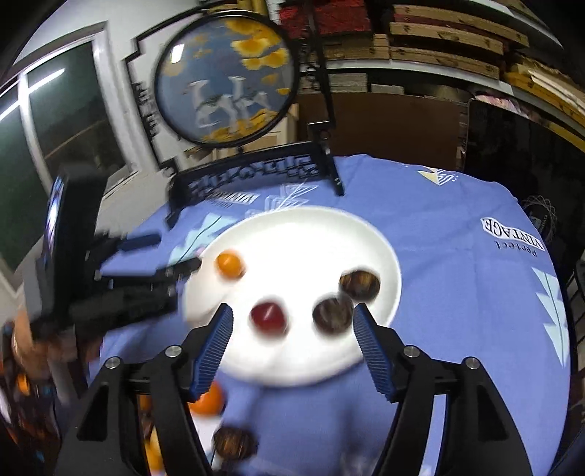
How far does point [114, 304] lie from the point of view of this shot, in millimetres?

107mm

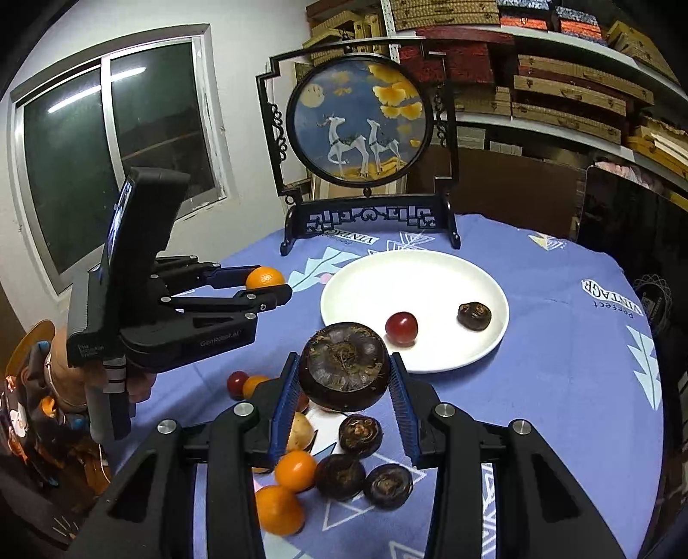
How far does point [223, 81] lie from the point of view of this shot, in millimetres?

942mm

